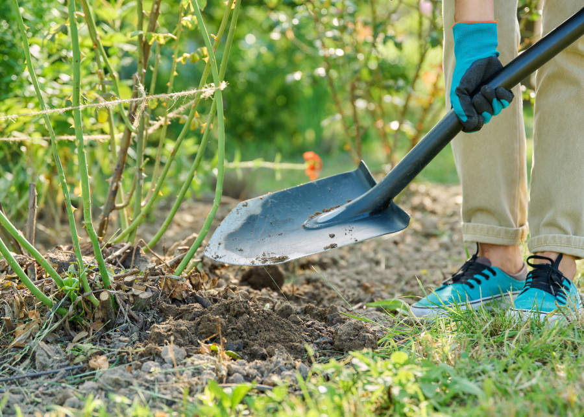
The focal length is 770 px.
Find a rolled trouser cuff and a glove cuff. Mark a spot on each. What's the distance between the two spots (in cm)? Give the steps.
Rolled trouser cuff: pixel (494, 234), depth ~ 155.2 cm
Glove cuff: pixel (475, 41), depth ~ 139.7 cm
Offset in the image plane ~ 36.4 cm
Depth offset = 155.2 - 139.7 = 15.5 cm
Distance = sqrt(offset in the image plane**2 + depth offset**2) = sqrt(36.4**2 + 15.5**2) = 39.6 cm
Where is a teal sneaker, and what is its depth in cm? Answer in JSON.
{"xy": [471, 290], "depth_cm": 151.7}
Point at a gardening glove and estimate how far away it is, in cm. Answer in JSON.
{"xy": [476, 75], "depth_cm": 140.3}
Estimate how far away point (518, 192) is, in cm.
157.6
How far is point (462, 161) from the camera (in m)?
1.565
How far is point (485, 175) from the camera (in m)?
1.542
